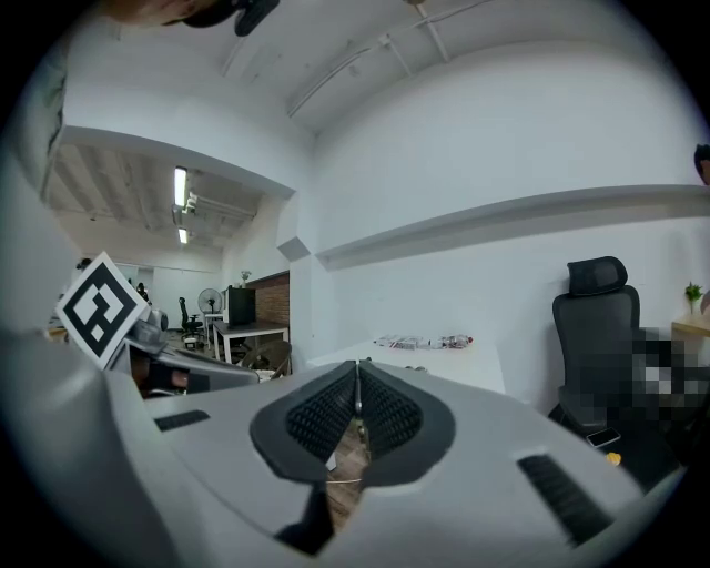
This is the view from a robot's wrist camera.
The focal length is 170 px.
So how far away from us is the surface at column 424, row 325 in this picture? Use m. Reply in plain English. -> The z-distance from the camera to the surface at column 424, row 325 is 1.00 meters.
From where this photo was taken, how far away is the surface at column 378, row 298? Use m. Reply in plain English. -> From the viewpoint of this photo, the surface at column 378, row 298 is 1.23 meters away.
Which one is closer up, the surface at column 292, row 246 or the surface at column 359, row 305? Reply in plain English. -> Weighing the surface at column 292, row 246 against the surface at column 359, row 305 for camera distance, the nearer is the surface at column 359, row 305.
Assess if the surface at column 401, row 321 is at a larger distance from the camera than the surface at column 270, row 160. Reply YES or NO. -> NO
